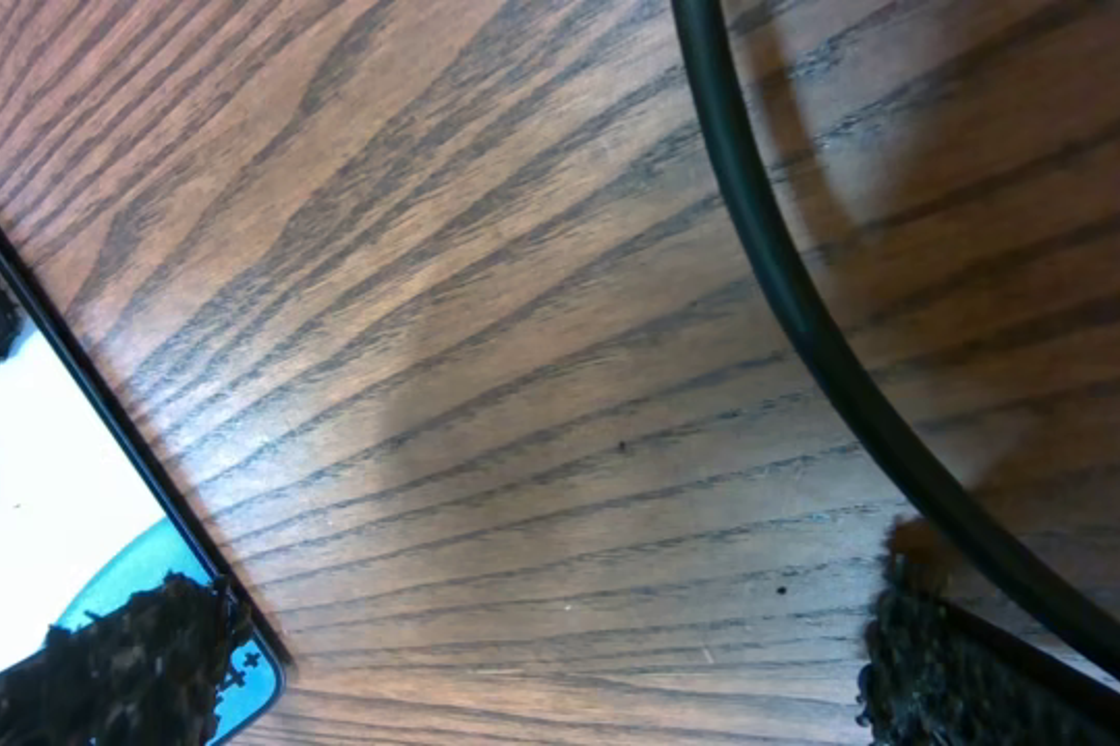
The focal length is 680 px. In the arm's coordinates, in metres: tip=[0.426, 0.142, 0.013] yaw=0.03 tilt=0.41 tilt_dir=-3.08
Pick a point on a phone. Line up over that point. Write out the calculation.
Phone: pixel (50, 527)
Where the gripper would land: (613, 522)
Gap right in the image ≈ -0.175 m
Gap up in the image ≈ -0.056 m
Image right, in the arm's axes = (cos(yaw), sin(yaw)) = (cos(0.03), sin(0.03)) = (1.000, 0.030)
Image up, in the arm's axes = (-sin(yaw), cos(yaw)) = (-0.030, 1.000)
Move = gap right × image right + gap up × image up = -0.175 × (1.000, 0.030) + (-0.056) × (-0.030, 1.000) = (-0.173, -0.061) m
Goal = tip + move = (0.426, 0.142) + (-0.173, -0.061) = (0.253, 0.081) m
Distance to move = √((-0.173)² + (-0.061)²) = 0.183 m
Lined up before moving (within 0.02 m)? 0.183 ≥ 0.02, so no
